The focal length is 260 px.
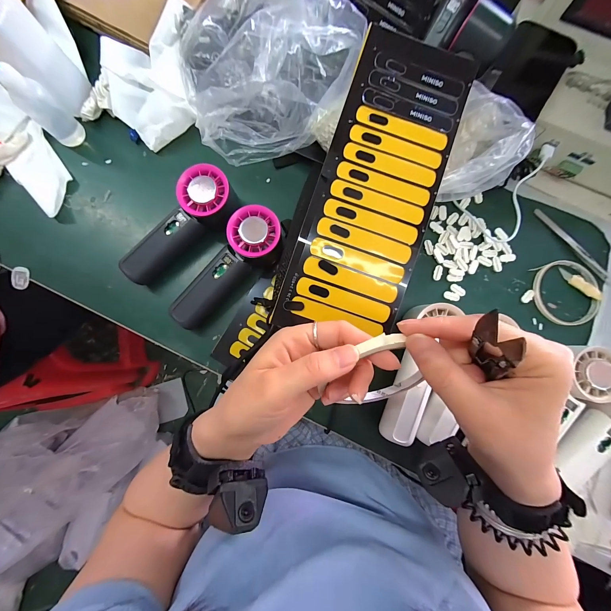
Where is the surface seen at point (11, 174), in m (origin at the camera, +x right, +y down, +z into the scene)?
(-0.364, -0.162, 0.323)

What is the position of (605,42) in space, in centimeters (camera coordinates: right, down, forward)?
(35.7, -31.3, 31.1)

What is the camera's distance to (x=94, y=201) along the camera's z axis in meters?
0.33

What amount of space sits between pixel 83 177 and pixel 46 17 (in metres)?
0.20

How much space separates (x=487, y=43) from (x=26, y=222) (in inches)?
22.70

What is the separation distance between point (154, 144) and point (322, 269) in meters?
0.28

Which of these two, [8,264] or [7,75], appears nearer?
[7,75]

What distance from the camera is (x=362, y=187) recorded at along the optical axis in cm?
25.0

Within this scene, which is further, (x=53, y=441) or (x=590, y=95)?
(x=53, y=441)

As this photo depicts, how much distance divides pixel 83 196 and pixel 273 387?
0.37 metres

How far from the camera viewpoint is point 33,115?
0.30m

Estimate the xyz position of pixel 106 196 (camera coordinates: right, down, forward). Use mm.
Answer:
(-255, -139, 334)

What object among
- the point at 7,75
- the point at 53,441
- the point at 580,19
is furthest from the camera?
the point at 53,441

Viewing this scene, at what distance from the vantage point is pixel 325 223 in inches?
9.67

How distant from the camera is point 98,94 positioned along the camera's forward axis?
1.081 feet

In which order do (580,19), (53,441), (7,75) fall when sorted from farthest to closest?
(53,441) → (580,19) → (7,75)

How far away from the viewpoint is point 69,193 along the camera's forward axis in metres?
0.33

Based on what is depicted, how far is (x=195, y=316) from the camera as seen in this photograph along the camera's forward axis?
29.2 centimetres

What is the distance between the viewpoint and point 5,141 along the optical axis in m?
0.33

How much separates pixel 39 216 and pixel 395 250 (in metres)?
0.42

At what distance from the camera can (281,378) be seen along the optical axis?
14.9 centimetres

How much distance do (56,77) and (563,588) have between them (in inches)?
28.20

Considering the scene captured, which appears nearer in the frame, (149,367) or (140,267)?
(140,267)
